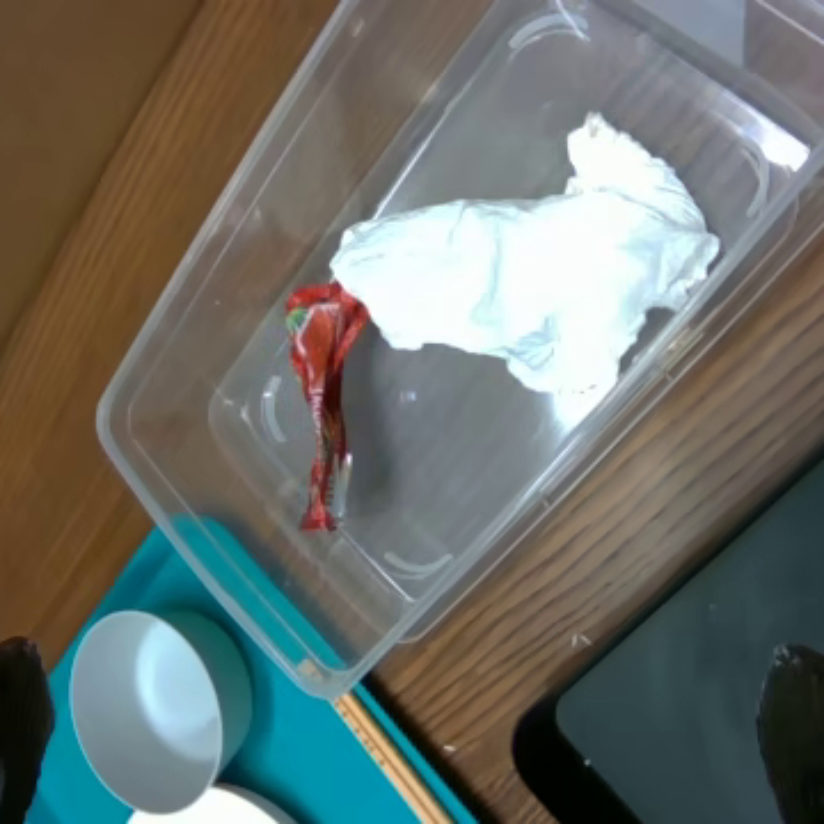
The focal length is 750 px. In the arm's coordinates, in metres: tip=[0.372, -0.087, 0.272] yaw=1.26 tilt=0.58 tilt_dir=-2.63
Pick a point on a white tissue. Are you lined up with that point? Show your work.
White tissue: at (523, 282)
Going straight down, the gripper lands at: (660, 460)
Error right in the image ≈ -0.058 m
Error up in the image ≈ 0.081 m
Image right, in the arm's axes = (cos(yaw), sin(yaw)) = (cos(1.26), sin(1.26)) = (0.306, 0.952)
Image up, in the arm's axes = (-sin(yaw), cos(yaw)) = (-0.952, 0.306)
Move = error right * image right + error up * image up = -0.058 * (0.306, 0.952) + 0.081 * (-0.952, 0.306) = (-0.095, -0.030) m
New position = tip + move = (0.372, -0.087) + (-0.095, -0.030) = (0.277, -0.117) m
Length of the move = sqrt((-0.095)^2 + (-0.030)^2) = 0.100 m
Lined up (within 0.02 m)? 0.100 >= 0.02, so no
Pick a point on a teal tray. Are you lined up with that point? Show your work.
Teal tray: at (303, 763)
Going straight down, the gripper lands at: (660, 460)
Error right in the image ≈ -0.198 m
Error up in the image ≈ -0.195 m
Image right, in the arm's axes = (cos(yaw), sin(yaw)) = (cos(1.26), sin(1.26)) = (0.306, 0.952)
Image up, in the arm's axes = (-sin(yaw), cos(yaw)) = (-0.952, 0.306)
Move = error right * image right + error up * image up = -0.198 * (0.306, 0.952) + (-0.195) * (-0.952, 0.306) = (0.125, -0.248) m
New position = tip + move = (0.372, -0.087) + (0.125, -0.248) = (0.497, -0.335) m
Length of the move = sqrt(0.125^2 + (-0.248)^2) = 0.278 m
Lined up (within 0.02 m)? 0.278 >= 0.02, so no
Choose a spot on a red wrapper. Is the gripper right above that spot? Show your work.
Red wrapper: at (323, 310)
Going straight down, the gripper lands at: (660, 460)
Error right in the image ≈ -0.170 m
Error up in the image ≈ 0.072 m
Image right, in the arm's axes = (cos(yaw), sin(yaw)) = (cos(1.26), sin(1.26)) = (0.306, 0.952)
Image up, in the arm's axes = (-sin(yaw), cos(yaw)) = (-0.952, 0.306)
Move = error right * image right + error up * image up = -0.170 * (0.306, 0.952) + 0.072 * (-0.952, 0.306) = (-0.121, -0.140) m
New position = tip + move = (0.372, -0.087) + (-0.121, -0.140) = (0.251, -0.227) m
Length of the move = sqrt((-0.121)^2 + (-0.140)^2) = 0.185 m
Lined up (within 0.02 m)? 0.185 >= 0.02, so no
